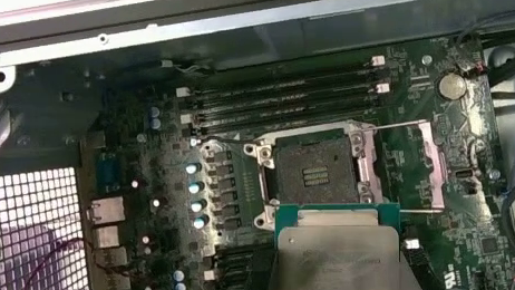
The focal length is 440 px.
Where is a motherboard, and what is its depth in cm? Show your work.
Location: (210, 148)
Endpoints: (92, 208), (503, 173)
Size in the image = √((503 − 92)² + (208 − 173)²) = 412 px
Real size ≈ 30.1 cm
Distance from the camera = focal length × real size ÷ size in the image = 440 × 30.1 ÷ 412 = 32.1 cm
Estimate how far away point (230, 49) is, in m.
0.30
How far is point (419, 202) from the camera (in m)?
0.33
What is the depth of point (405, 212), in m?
0.33
